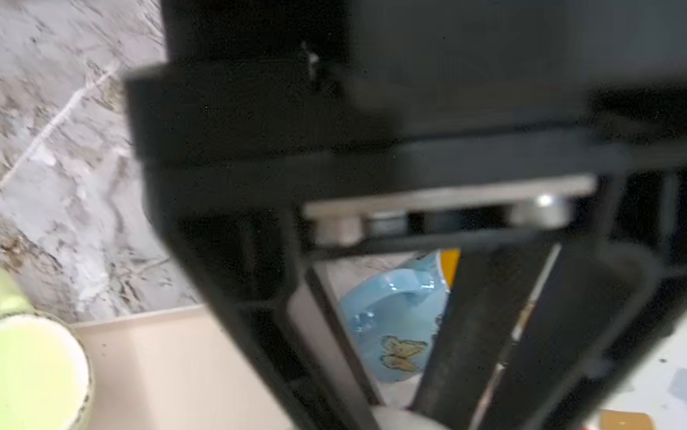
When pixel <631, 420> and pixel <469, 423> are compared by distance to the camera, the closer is pixel <469, 423>.
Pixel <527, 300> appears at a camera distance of 9.0cm.
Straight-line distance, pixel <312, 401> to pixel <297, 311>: 1.8cm.
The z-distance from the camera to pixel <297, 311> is 6.3cm.
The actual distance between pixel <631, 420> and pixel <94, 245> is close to 51.7cm.
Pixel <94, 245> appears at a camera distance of 36.2cm.
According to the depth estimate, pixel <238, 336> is 6.3cm from the camera.
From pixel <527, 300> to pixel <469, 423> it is 2.4cm.
